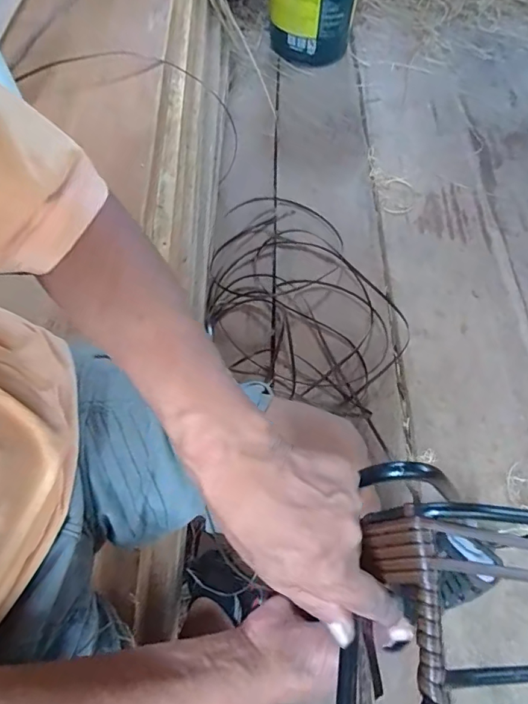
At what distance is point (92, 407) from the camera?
1.371ft

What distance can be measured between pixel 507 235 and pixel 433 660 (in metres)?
1.143

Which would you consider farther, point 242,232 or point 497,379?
point 242,232

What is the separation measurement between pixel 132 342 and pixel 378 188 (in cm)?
108.3

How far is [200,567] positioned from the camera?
2.237 ft

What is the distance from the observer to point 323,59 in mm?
1484

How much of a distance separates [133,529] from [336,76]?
5.013 ft

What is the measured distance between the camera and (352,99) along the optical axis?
1.423 m

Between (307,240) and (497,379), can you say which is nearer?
(497,379)

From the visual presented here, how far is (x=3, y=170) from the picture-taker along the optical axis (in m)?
0.264

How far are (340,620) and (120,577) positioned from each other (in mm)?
378

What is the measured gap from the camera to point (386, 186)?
3.951 feet

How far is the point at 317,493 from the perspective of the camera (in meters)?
0.253

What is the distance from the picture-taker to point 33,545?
13.95 inches

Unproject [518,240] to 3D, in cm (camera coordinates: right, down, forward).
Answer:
(65.1, -28.4, 111.3)

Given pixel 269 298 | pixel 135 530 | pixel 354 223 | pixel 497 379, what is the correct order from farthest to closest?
pixel 354 223
pixel 269 298
pixel 497 379
pixel 135 530

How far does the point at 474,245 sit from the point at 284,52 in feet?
3.074

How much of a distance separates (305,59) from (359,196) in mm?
625

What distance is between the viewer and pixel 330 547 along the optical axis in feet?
0.780

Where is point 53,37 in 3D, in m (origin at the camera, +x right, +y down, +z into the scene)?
(-0.463, -0.704, 1.094)

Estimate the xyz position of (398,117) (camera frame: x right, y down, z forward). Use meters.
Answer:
(0.410, -0.705, 1.363)

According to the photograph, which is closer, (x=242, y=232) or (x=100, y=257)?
(x=100, y=257)

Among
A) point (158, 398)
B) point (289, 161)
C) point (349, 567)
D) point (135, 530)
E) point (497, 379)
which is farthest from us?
point (289, 161)
